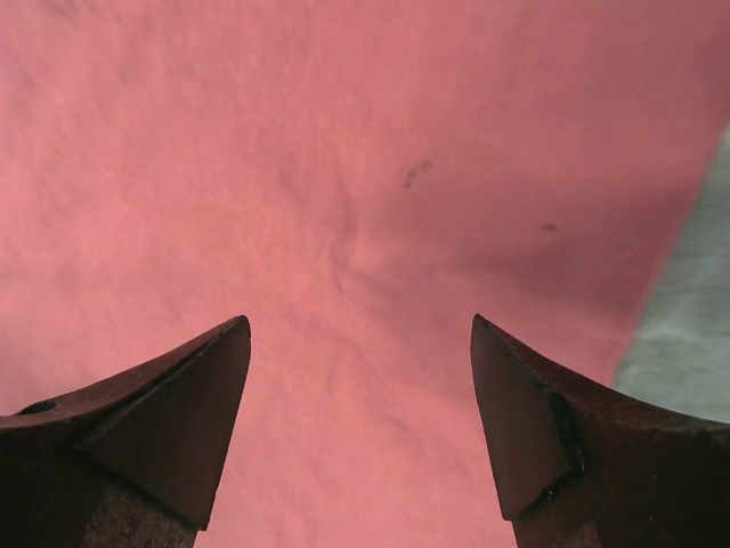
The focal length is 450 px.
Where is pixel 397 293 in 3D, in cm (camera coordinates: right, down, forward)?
(1.0, 1.0, 19.7)

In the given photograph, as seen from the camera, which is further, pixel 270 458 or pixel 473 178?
pixel 270 458

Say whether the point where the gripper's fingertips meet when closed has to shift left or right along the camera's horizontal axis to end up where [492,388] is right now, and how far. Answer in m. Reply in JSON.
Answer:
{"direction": "right", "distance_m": 0.037}

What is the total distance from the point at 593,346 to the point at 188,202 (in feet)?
0.64

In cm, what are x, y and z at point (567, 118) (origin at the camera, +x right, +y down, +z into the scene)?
(6.7, -5.3, 15.4)

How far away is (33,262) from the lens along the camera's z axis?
0.27 meters

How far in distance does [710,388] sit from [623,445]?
0.15 metres

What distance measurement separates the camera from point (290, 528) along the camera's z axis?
0.27m

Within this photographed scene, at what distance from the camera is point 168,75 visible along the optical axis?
201mm

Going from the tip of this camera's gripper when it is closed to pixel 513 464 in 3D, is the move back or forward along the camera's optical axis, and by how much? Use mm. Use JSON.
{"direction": "back", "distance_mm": 49}

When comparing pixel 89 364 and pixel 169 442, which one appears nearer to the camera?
pixel 169 442

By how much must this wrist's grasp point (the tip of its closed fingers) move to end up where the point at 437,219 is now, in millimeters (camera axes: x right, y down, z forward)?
(31, -39, 32)

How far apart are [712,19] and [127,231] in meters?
0.26

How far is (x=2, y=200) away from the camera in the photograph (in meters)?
0.27

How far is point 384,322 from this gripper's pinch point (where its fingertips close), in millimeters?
56

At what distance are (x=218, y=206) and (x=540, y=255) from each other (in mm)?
147

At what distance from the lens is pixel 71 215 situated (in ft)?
0.82

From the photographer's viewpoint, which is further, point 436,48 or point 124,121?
point 124,121

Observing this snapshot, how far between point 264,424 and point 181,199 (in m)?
0.13

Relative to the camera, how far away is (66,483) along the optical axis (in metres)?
0.06

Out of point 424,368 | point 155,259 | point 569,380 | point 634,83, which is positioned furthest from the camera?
point 155,259

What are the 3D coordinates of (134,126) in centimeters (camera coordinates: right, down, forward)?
(-11.7, -7.1, 21.7)

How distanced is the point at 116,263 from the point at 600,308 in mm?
245

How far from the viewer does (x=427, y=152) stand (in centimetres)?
17.4

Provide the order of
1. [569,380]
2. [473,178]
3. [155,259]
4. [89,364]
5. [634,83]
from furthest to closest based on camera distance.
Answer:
[89,364], [155,259], [473,178], [634,83], [569,380]

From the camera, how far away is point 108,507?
2.84 inches

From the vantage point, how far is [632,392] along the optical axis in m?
0.18
